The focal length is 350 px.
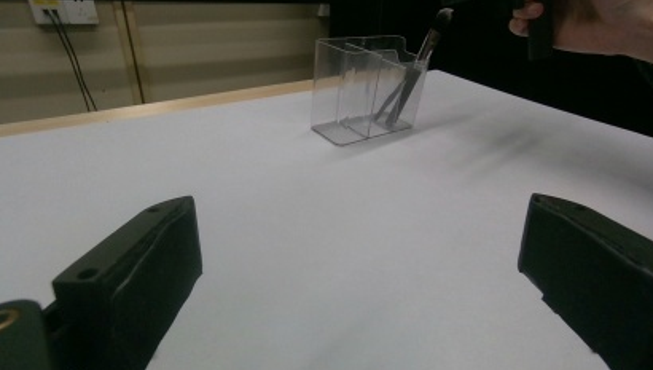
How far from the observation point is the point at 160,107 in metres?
0.48

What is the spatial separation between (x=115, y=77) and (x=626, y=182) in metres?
1.51

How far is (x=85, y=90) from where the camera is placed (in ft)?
4.08

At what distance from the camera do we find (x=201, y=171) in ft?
1.03

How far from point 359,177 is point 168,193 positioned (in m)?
0.17

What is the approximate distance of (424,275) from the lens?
0.760ft

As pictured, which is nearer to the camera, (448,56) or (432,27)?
(432,27)

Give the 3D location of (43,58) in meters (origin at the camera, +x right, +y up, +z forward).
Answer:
(-0.931, 0.417, 1.129)

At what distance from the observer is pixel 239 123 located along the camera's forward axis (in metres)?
0.41

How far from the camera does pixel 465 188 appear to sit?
32.9cm

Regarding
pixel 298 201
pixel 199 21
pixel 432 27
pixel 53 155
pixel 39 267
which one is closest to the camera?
pixel 39 267

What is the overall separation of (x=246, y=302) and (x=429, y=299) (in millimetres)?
112

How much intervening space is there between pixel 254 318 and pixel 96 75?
4.623 feet

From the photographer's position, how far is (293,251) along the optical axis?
0.24 m

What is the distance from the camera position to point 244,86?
1689mm

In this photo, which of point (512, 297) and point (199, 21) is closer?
point (512, 297)

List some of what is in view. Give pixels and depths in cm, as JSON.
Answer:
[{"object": "organizer", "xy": [370, 86], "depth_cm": 36.1}]

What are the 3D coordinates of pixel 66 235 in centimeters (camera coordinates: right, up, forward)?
(-17.7, -3.4, 23.2)
